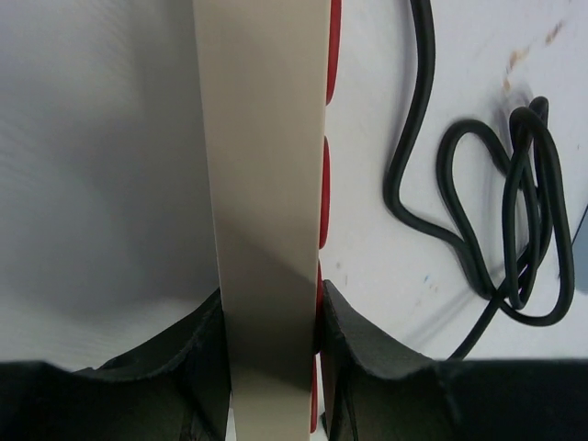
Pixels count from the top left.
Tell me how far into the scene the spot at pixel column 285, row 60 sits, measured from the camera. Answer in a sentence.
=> By my estimate, the spot at pixel column 285, row 60 is 7.4 cm from the camera.
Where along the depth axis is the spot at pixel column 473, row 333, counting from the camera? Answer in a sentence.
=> The camera's distance to the spot at pixel column 473, row 333 comes out to 26.2 cm.
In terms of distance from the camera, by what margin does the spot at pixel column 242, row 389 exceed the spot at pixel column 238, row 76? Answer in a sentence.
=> From the camera, the spot at pixel column 242, row 389 is more distant than the spot at pixel column 238, row 76 by 4.5 cm.
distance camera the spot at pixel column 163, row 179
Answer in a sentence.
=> Seen from the camera, the spot at pixel column 163, row 179 lies at a depth of 12.3 cm.
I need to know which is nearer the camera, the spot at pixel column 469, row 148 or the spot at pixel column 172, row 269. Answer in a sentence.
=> Of the spot at pixel column 469, row 148 and the spot at pixel column 172, row 269, the one in front from the camera's view is the spot at pixel column 172, row 269.
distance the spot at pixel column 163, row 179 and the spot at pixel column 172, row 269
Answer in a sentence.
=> Measured in 3D, the distance from the spot at pixel column 163, row 179 to the spot at pixel column 172, row 269 is 3.6 cm.
